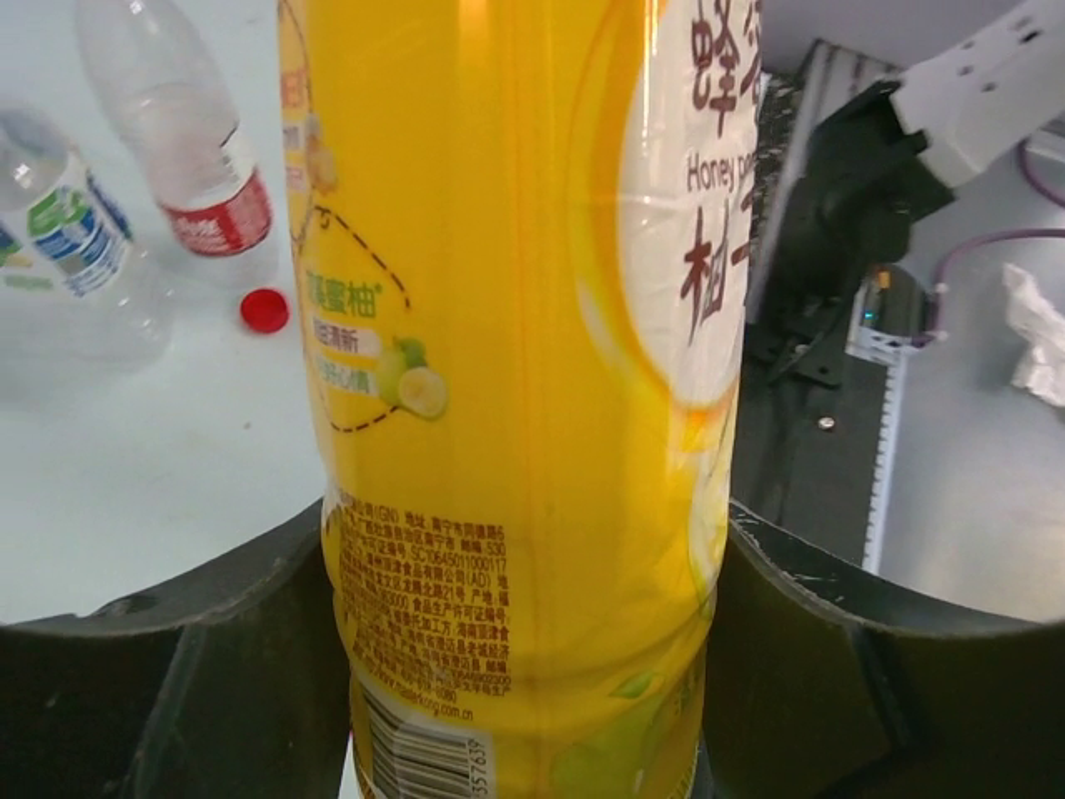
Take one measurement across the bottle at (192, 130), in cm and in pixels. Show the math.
Physical size ~ 5.9 cm
Endpoints: (138, 158), (235, 109)
Size in pixels = sqrt((235 - 138)**2 + (158 - 109)**2) = 109 px
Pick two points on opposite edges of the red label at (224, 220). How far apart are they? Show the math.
Physical size ~ 5.9 cm
Endpoints: (179, 238), (269, 203)
Size in pixels = sqrt((269 - 179)**2 + (238 - 203)**2) = 97 px
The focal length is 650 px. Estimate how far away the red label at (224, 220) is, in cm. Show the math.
Distance from the camera = focal length * physical size / size in pixels = 650 * 5.9 / 97 = 39.5 cm
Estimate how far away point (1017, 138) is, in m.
0.368
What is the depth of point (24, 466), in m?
0.396
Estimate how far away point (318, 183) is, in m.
0.068
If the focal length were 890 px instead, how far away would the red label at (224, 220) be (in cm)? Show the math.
Distance from the camera = focal length * physical size / size in pixels = 890 * 5.9 / 97 = 54.1 cm
